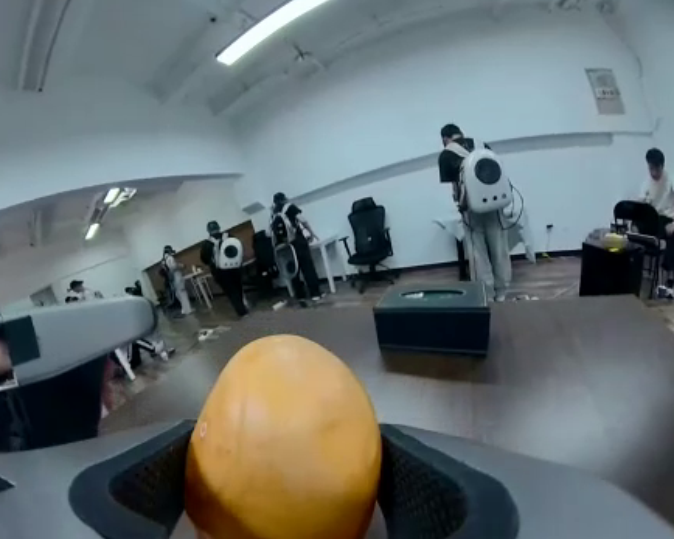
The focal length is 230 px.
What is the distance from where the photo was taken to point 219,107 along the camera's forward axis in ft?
10.86

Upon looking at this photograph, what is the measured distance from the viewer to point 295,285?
12.199 feet

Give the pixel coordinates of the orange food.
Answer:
(283,448)

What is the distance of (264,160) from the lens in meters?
3.85

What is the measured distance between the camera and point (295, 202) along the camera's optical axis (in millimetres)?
3948

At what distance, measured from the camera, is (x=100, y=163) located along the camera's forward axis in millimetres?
1740

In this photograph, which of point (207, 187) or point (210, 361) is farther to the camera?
point (207, 187)

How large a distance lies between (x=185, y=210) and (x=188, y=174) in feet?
8.68

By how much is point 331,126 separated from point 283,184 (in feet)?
3.90

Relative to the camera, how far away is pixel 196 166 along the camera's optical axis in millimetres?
2969

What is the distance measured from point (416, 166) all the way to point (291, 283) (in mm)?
2471

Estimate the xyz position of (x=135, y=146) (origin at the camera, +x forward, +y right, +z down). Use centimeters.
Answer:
(214.6, -232.0, -163.0)

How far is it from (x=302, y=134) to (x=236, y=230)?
7.436ft

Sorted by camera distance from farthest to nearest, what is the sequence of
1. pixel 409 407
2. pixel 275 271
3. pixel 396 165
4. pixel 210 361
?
pixel 275 271 > pixel 396 165 > pixel 210 361 > pixel 409 407

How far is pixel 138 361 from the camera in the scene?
2.62m

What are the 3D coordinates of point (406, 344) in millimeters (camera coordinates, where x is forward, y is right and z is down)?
(474, 146, 149)

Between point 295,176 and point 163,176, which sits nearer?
point 163,176

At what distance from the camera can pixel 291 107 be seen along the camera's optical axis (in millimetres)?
3404
